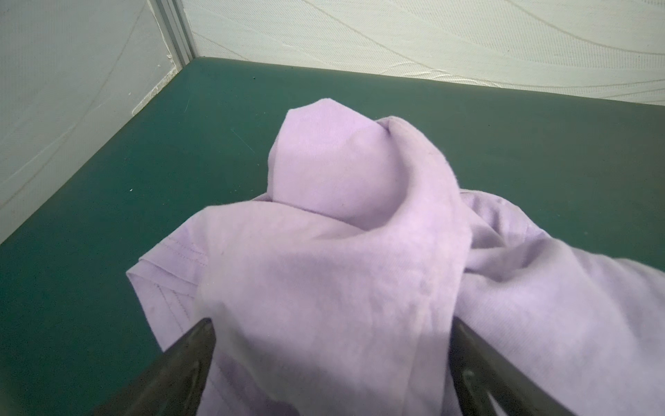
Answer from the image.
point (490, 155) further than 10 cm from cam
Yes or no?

yes

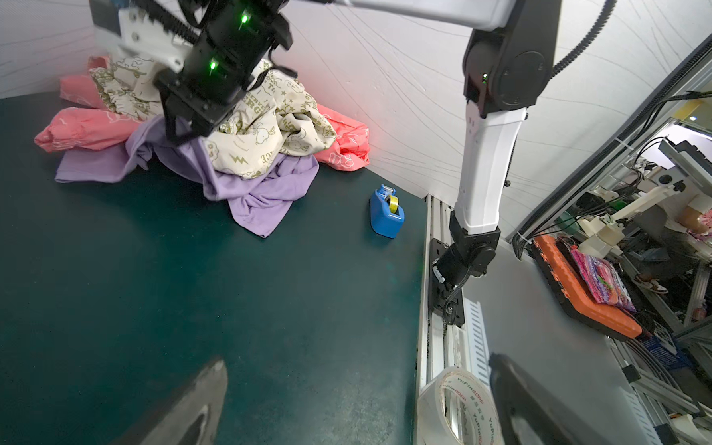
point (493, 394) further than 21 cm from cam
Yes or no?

no

